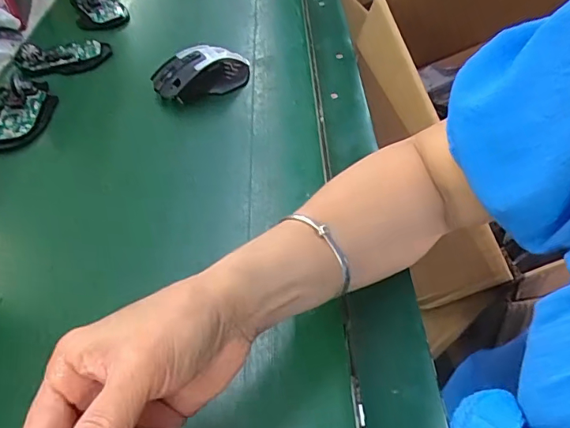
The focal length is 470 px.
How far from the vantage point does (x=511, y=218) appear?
267 mm

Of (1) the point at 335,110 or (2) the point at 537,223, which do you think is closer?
(2) the point at 537,223

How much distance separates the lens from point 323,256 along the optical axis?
284mm

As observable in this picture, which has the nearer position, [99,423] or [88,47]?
[99,423]

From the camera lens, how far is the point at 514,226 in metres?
0.273

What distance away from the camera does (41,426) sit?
0.202 m

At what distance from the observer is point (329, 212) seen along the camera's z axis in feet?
0.989

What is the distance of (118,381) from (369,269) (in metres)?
0.177

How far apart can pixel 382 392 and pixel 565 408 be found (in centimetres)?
11.1

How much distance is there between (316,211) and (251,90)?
280 mm

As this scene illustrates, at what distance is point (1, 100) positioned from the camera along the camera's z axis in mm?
536

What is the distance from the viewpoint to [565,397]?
0.705 feet

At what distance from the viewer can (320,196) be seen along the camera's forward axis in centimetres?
31.5

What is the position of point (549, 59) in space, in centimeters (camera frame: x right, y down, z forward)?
(13.6, -7.9, 24.3)

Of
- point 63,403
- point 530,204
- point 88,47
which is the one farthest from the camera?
point 88,47

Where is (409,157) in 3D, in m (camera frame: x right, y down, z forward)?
(0.089, -0.041, 0.340)

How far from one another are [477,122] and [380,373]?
167 mm

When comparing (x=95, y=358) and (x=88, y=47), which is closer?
(x=95, y=358)

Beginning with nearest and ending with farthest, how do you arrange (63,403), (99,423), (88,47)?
(99,423)
(63,403)
(88,47)

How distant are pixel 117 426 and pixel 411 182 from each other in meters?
0.235

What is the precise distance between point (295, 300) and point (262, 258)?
0.116ft

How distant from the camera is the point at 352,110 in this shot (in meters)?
0.516

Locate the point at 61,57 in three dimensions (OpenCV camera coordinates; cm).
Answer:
(-28.3, -19.8, 59.7)
